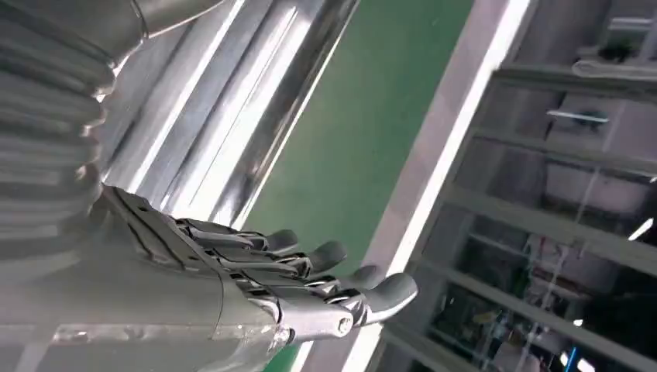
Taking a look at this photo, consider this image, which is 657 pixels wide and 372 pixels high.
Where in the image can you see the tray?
(225, 108)

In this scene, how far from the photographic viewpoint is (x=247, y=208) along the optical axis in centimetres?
28.8

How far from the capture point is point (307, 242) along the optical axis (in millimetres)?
524

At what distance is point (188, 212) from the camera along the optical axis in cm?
25.5
